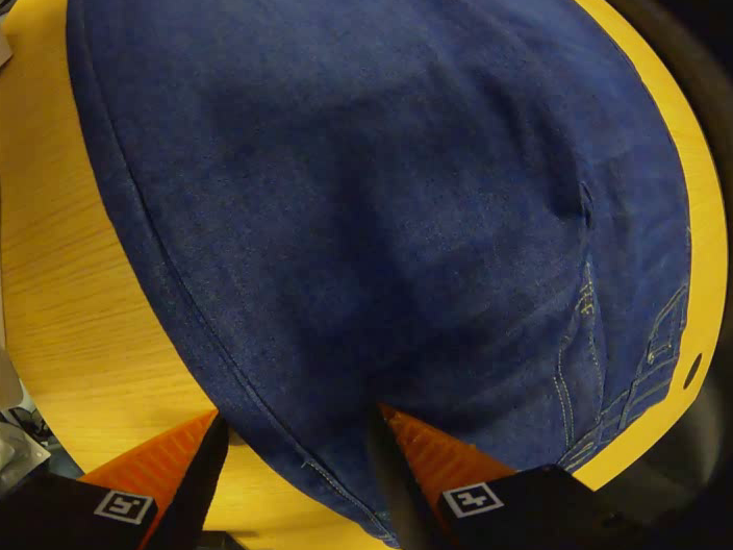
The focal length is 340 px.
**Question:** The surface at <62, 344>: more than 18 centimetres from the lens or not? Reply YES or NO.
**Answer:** NO

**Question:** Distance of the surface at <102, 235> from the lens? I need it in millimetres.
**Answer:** About 91 millimetres from the camera.

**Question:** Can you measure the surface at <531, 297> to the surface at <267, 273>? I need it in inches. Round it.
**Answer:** They're about 4 inches apart.

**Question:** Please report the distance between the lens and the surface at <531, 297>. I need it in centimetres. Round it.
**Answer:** Depth: 12 centimetres.

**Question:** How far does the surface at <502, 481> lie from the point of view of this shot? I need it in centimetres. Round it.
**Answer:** It's about 7 centimetres away.

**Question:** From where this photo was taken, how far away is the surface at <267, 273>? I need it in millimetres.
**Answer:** Its depth is about 104 millimetres.

